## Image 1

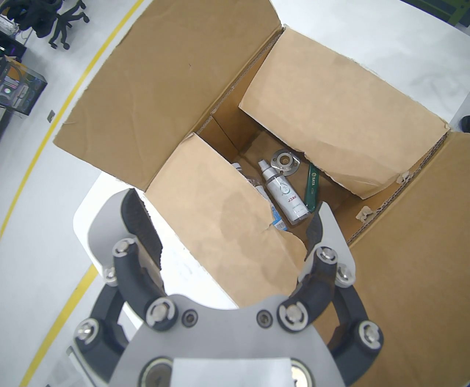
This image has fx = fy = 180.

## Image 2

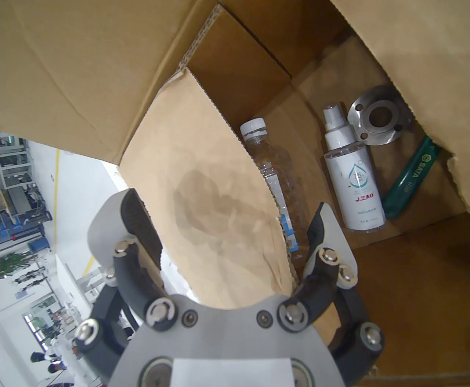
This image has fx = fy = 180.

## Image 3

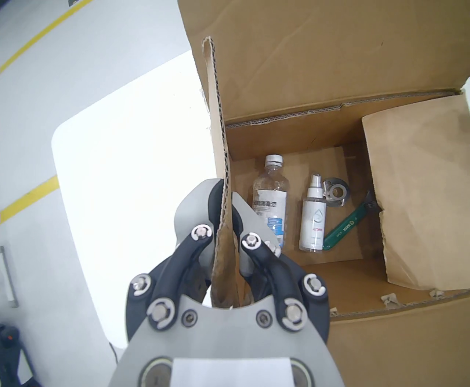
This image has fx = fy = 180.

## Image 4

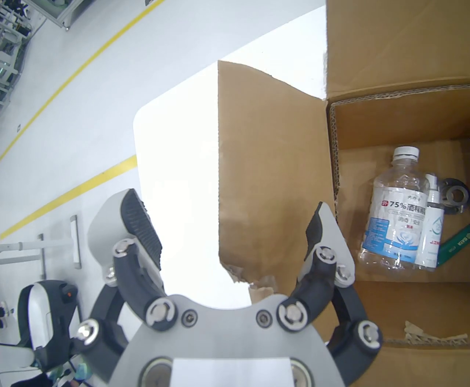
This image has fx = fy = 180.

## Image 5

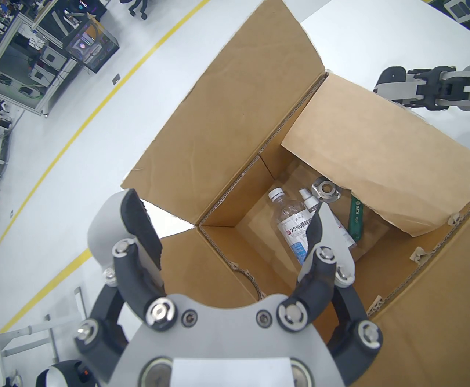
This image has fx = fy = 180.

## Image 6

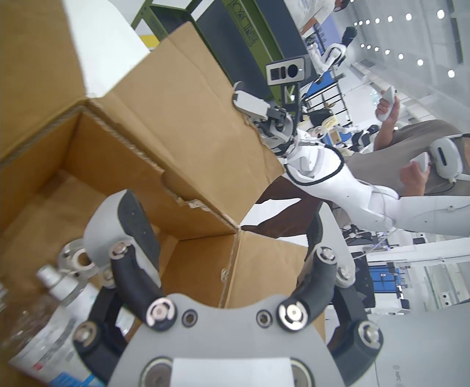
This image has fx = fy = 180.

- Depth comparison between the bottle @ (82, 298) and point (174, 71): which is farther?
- the bottle @ (82, 298)
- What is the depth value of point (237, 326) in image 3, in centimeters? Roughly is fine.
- roughly 6 centimeters
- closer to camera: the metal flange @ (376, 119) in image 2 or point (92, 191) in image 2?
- the metal flange @ (376, 119) in image 2
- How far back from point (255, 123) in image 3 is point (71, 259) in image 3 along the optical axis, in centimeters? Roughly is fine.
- roughly 23 centimeters
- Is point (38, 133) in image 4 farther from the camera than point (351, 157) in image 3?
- yes
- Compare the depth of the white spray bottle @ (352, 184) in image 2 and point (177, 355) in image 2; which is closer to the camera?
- point (177, 355) in image 2
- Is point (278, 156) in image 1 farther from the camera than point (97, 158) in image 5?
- no
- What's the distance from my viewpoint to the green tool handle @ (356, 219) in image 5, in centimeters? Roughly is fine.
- roughly 31 centimeters
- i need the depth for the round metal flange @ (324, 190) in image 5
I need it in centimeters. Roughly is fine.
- roughly 34 centimeters
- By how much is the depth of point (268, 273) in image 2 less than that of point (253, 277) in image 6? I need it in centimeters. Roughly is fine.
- 12 centimeters
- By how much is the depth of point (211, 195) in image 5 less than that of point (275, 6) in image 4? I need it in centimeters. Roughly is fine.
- 78 centimeters
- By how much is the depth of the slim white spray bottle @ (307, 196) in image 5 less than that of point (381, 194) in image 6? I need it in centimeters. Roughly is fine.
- 11 centimeters
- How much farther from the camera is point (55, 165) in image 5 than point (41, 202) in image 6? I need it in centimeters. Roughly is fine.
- 189 centimeters
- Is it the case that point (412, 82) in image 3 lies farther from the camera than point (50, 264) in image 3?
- no
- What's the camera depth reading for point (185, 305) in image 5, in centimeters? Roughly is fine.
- roughly 6 centimeters
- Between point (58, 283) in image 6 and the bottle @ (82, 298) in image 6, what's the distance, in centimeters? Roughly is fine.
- roughly 3 centimeters
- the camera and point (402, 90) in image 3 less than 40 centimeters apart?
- yes
